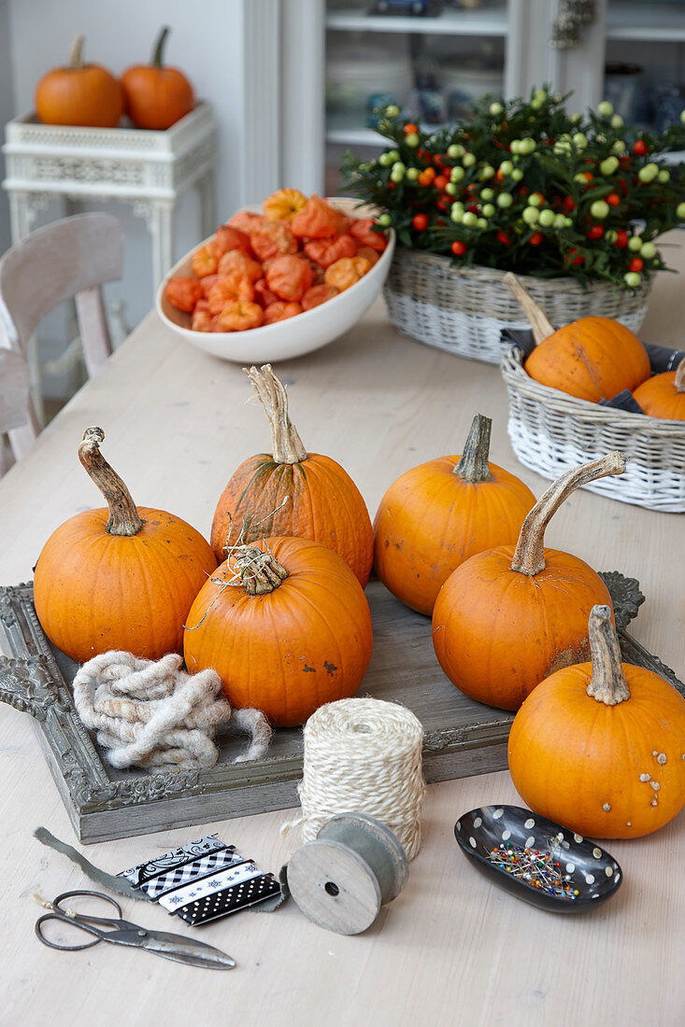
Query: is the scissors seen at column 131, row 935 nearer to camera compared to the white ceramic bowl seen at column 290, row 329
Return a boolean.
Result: true
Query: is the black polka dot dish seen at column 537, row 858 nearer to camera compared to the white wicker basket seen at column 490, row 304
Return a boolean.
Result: true
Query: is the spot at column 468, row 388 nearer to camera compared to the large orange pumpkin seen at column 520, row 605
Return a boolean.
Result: false
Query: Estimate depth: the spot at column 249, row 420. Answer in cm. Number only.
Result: 184.7
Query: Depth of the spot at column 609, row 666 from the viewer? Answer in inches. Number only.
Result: 43.8
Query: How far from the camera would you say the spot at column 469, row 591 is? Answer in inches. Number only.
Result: 48.5
